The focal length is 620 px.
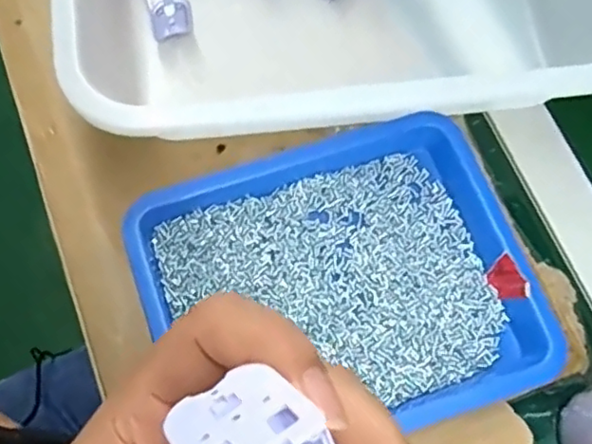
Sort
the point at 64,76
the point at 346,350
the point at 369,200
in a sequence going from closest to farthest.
the point at 64,76, the point at 346,350, the point at 369,200

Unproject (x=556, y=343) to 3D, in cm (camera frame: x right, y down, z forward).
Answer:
(14.4, 6.8, 36.5)

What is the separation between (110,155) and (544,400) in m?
0.305

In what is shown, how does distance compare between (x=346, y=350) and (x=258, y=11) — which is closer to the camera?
(x=346, y=350)

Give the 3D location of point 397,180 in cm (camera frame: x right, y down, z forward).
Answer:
(6.4, -2.7, 41.2)

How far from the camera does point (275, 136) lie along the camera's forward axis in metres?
0.418

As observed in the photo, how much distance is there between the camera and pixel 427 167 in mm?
418

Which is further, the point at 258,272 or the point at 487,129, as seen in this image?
the point at 487,129

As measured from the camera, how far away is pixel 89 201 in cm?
39.4

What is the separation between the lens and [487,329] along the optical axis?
0.387 meters

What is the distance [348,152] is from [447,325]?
0.122m

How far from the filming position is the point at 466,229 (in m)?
0.406

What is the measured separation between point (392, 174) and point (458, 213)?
0.158 feet

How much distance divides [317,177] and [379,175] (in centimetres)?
4.1

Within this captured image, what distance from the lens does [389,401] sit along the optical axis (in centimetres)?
35.6

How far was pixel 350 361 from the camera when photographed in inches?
14.26

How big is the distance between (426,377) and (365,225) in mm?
98

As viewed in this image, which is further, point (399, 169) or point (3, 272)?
point (3, 272)

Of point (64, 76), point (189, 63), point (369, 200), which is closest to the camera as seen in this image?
point (64, 76)

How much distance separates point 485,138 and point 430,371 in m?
0.166

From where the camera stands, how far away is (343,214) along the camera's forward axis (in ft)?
1.312

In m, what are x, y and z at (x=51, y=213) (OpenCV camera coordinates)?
(-0.157, -0.005, 0.387)

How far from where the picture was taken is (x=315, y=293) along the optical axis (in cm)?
37.8
